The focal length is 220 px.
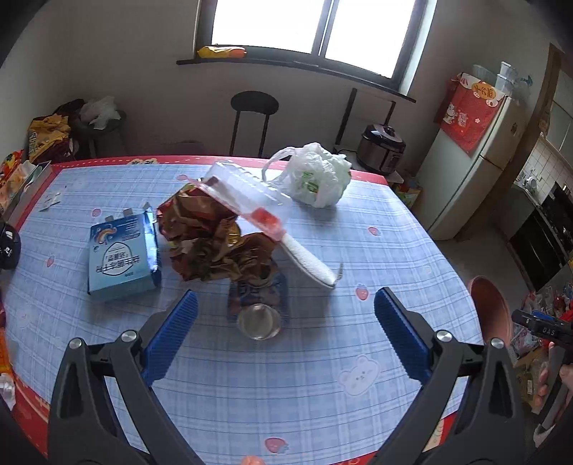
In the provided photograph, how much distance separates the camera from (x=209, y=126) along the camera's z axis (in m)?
1.142

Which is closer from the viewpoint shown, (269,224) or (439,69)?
(269,224)

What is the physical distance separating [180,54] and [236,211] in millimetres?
1130

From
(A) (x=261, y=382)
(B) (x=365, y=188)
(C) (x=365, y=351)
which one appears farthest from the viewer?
(B) (x=365, y=188)

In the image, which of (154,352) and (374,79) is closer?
(154,352)

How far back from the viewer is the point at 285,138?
1341 mm

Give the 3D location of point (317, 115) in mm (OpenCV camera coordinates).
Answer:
(194, -725, 1255)

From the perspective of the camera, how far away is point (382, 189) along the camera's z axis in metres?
0.571

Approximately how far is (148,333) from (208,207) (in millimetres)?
224

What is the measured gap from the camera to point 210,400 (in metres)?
0.198

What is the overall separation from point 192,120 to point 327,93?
818 mm

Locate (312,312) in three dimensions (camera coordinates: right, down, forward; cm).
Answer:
(3.7, 12.3, 30.9)

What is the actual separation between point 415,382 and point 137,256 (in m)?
0.474

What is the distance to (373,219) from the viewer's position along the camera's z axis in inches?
18.76

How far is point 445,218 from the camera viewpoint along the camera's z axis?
137.9cm

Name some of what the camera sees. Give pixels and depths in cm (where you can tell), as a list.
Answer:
- can (259, 315): 27.1 cm
- clear plastic box (247, 196)
- bench (322, 393): 22.7 cm
- white plastic bag (312, 175): 44.7 cm
- crumpled brown wrapper (211, 235): 28.1 cm
- light blue carton (122, 253): 26.9 cm

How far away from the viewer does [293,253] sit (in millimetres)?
293

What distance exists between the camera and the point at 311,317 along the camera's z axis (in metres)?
0.304
